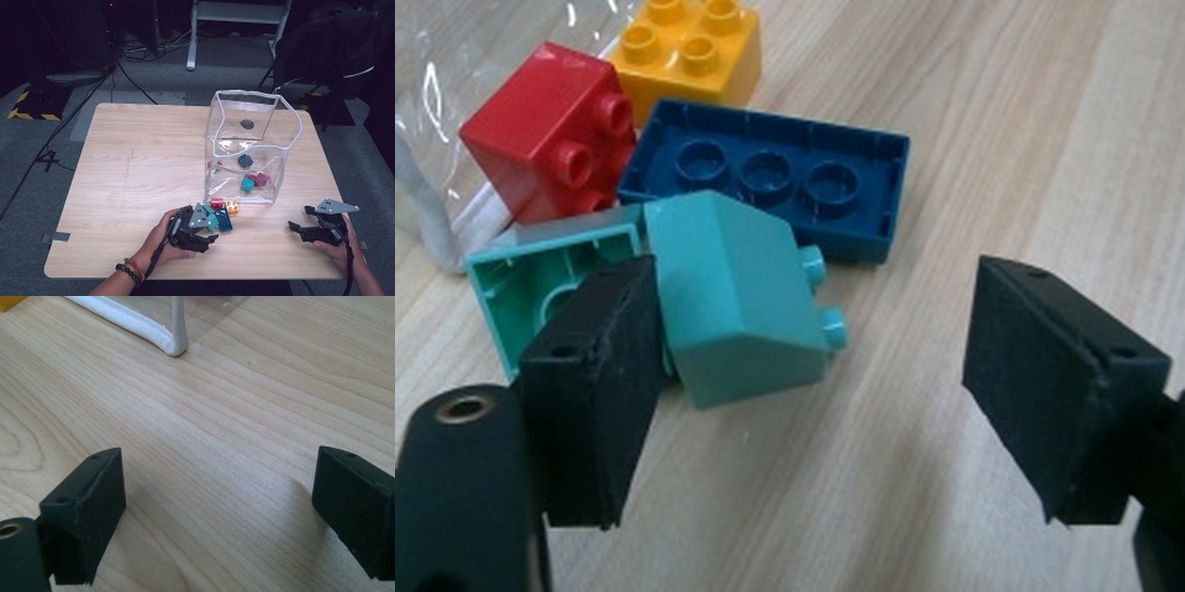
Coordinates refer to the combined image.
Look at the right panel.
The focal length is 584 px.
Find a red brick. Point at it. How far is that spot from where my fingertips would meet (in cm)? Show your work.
Where the fingertips would meet: pixel (806, 296), depth ≈ 10.8 cm
Red brick: pixel (554, 132), depth ≈ 12.1 cm
Forward = object depth - fingertip depth = 12.1 - 10.8 = 1.3 cm
Right of the fingertips ≈ -5.2 cm
Down from the fingertips ≈ -3.5 cm
Distance = √(forward² + right² + down²) = √(1.3² + (-5.2)² + (-3.5)²) = 6.4 cm
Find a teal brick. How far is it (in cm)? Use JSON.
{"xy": [741, 303], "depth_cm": 10.3}
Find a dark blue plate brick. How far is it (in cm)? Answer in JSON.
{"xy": [776, 172], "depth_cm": 14.3}
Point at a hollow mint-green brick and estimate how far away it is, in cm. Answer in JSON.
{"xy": [535, 274], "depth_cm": 10.8}
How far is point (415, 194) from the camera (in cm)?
12.2
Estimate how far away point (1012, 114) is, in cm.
16.2
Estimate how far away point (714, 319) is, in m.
0.098
